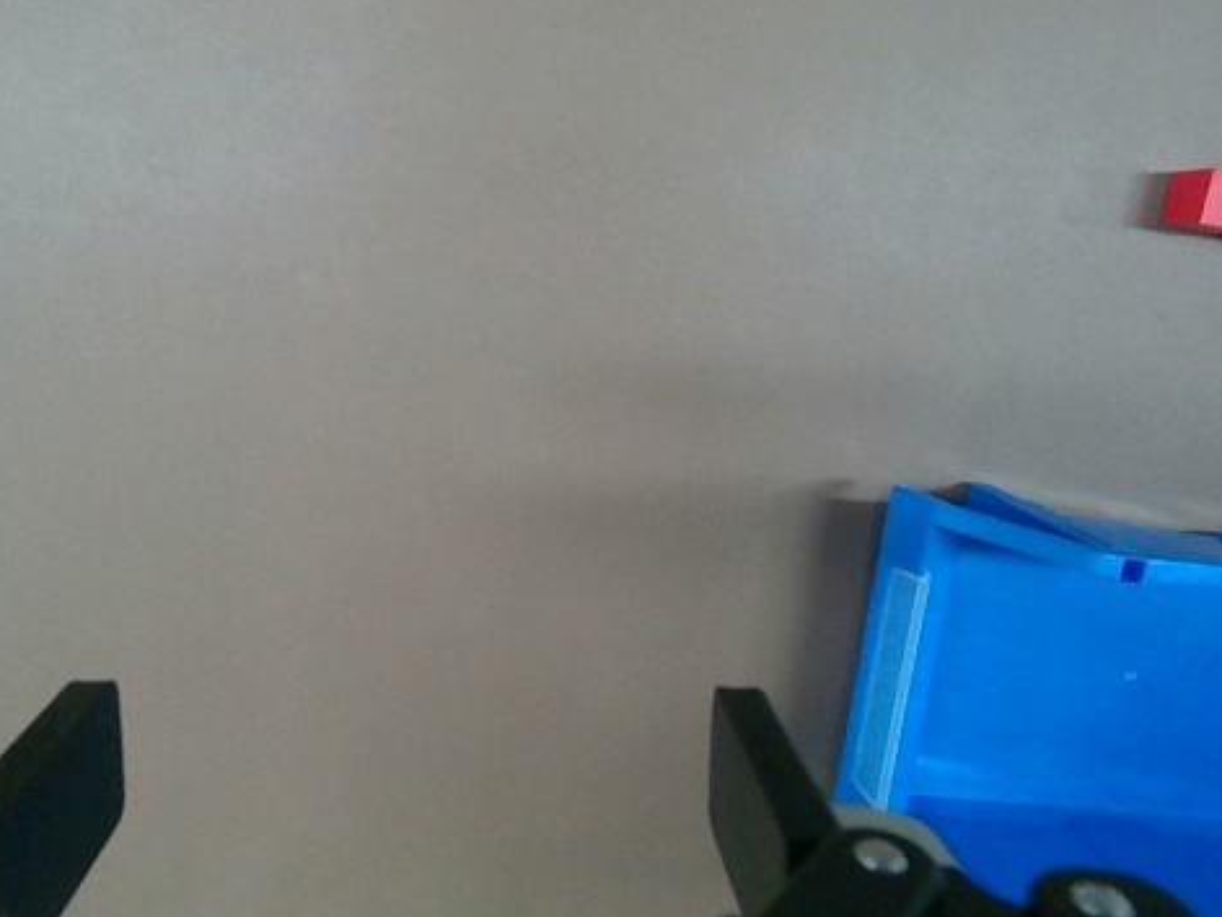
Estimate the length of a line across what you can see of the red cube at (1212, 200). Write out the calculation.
Actual size ≈ 3.9 cm
Endpoints: (1208, 233), (1217, 168)
Size in the image = sqrt((1217 - 1208)^2 + (233 - 168)^2) = 66 px
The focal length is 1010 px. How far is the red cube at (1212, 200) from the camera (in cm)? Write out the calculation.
Distance = focal length * actual size / size in the image = 1010 * 3.9 / 66 = 59.7 cm
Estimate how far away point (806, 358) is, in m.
0.645
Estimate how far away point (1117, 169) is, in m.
0.641
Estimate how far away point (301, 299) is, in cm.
62.7
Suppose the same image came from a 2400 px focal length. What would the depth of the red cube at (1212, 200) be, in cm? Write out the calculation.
Distance = focal length * actual size / size in the image = 2400 * 3.9 / 66 = 141.8 cm
